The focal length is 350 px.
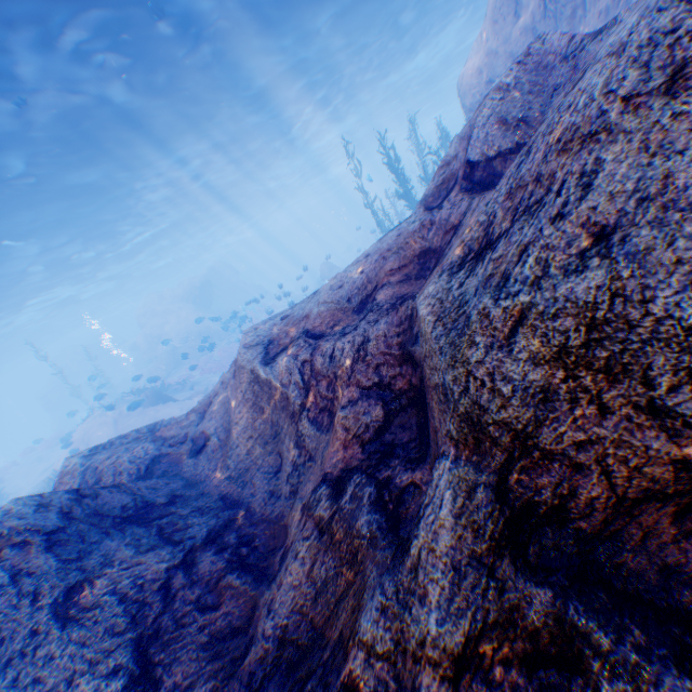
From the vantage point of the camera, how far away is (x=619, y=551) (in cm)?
168

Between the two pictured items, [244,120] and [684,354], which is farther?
[244,120]

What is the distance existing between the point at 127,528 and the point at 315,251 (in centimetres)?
5869

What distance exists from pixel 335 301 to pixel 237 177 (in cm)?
2802

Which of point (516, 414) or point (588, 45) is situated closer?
point (516, 414)

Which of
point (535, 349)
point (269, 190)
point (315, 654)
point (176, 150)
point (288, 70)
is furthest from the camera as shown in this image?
point (269, 190)

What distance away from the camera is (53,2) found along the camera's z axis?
8.19 m

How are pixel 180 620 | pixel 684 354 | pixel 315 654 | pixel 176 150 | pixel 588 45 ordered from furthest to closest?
pixel 176 150 → pixel 588 45 → pixel 180 620 → pixel 315 654 → pixel 684 354

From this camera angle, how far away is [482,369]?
6.14 feet

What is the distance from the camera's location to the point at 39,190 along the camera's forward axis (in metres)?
14.9

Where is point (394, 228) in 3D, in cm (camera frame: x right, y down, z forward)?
(73, -177, 523)

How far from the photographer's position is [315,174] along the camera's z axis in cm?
4406

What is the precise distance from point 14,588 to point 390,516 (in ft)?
11.4

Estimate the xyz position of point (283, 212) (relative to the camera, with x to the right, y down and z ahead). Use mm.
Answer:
(-10691, -22963, 59500)

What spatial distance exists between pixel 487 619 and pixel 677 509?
975 millimetres

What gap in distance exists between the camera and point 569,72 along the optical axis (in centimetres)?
348

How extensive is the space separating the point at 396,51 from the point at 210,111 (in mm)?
13370

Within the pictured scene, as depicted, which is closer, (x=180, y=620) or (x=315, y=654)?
(x=315, y=654)

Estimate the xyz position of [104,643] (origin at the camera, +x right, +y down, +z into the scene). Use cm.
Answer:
(-190, 234, 272)

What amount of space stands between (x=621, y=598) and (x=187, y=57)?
17.1 m

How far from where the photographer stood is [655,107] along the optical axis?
157 cm

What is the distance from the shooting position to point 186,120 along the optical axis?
16047mm

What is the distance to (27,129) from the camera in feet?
37.2
